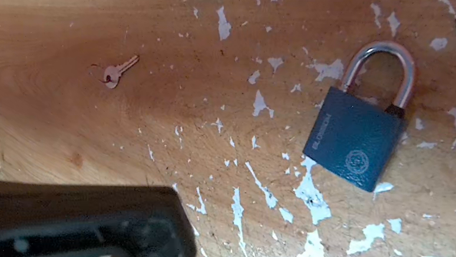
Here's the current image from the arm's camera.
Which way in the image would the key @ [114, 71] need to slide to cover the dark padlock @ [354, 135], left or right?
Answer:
right
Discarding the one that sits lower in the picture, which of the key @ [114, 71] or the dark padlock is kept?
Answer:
the key
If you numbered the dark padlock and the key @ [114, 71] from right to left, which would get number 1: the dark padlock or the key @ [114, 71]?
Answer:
the dark padlock
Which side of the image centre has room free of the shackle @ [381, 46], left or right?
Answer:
left
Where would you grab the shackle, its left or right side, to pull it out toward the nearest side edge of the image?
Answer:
right
